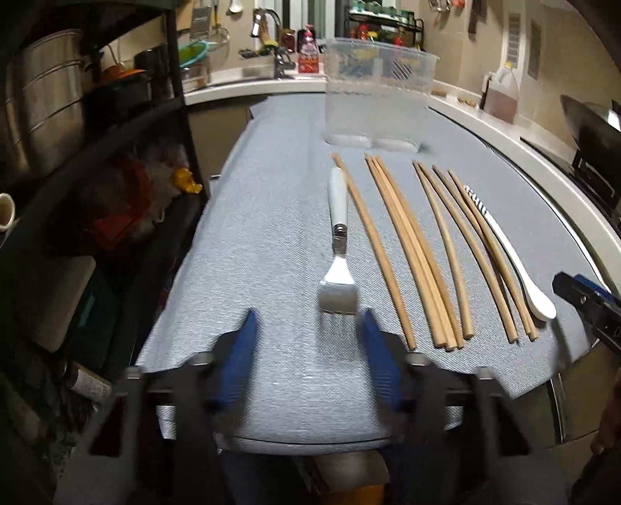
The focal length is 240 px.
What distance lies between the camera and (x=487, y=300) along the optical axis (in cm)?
13.2

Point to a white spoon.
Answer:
(539,305)

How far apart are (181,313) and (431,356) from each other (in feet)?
0.478

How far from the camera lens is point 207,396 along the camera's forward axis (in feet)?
0.200

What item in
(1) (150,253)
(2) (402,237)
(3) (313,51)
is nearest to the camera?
(2) (402,237)

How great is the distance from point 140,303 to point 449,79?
1.344 m

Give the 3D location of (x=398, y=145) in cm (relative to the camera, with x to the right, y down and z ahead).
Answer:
(12.7, -15.6, 30.3)

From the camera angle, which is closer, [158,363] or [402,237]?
[158,363]

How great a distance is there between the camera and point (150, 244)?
0.609 metres

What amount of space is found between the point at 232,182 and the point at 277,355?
186mm

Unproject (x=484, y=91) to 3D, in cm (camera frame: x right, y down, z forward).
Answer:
(67.6, -63.0, 57.6)

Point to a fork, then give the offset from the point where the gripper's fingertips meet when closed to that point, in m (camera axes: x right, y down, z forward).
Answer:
(337, 249), offset (0.018, -0.037, 0.031)

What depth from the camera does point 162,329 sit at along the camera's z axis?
4.85 inches

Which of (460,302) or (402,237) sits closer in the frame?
(460,302)

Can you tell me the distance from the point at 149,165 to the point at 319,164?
0.738m

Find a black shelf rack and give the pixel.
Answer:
(117, 128)

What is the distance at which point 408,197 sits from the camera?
216mm

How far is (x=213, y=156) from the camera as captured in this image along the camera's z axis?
774 millimetres

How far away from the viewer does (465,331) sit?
114 mm

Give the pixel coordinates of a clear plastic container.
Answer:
(376,93)

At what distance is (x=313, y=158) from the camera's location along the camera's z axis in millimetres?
270
